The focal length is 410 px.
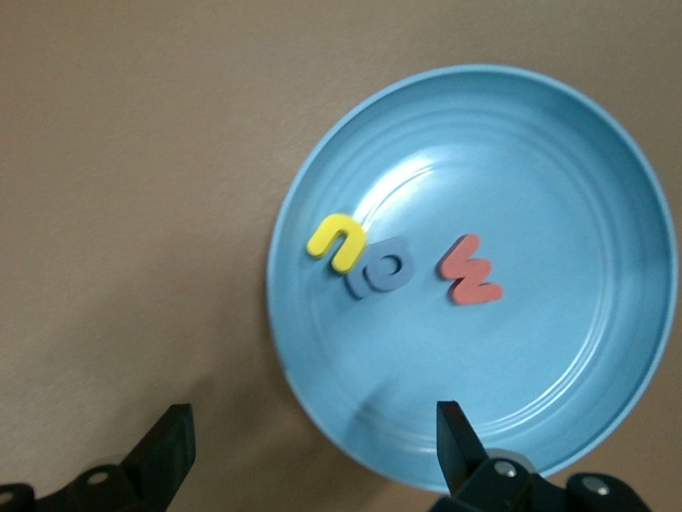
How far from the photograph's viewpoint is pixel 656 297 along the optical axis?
20.3cm

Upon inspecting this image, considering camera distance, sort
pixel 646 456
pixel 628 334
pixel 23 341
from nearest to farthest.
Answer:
pixel 23 341 → pixel 628 334 → pixel 646 456

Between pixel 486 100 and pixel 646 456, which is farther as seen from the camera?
pixel 646 456

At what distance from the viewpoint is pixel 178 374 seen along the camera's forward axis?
0.197 m

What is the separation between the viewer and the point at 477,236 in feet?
0.663

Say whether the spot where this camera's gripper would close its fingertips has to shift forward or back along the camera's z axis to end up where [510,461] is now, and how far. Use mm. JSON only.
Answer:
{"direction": "back", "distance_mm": 58}

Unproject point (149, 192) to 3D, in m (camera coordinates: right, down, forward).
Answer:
(-0.090, -0.030, 0.191)

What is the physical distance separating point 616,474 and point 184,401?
239 millimetres

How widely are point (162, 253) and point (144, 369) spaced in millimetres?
56

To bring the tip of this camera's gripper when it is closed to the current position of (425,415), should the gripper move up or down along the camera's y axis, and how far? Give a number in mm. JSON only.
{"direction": "down", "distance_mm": 19}

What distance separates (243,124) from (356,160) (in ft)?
0.185

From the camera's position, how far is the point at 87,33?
0.184 metres

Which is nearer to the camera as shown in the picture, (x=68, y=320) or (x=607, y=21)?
(x=68, y=320)

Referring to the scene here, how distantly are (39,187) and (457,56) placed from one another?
208 millimetres

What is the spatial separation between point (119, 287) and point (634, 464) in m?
0.292

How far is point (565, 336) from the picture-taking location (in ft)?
0.703

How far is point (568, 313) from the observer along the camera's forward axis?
0.214m

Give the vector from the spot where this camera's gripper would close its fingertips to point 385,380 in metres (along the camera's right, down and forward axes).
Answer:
(0.032, 0.001, 0.040)

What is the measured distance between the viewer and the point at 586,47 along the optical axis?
0.703ft

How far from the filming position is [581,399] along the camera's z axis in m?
0.210

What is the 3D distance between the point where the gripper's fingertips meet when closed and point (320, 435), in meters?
0.053

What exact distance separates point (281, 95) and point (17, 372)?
0.178m

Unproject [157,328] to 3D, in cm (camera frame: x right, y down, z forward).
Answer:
(-8.8, 3.3, 19.5)

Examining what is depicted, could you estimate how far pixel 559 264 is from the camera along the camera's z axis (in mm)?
213

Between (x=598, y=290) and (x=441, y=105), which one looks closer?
(x=441, y=105)

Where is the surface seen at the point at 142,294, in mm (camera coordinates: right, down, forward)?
(-95, 17, 193)

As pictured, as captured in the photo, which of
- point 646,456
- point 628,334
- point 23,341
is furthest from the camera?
point 646,456
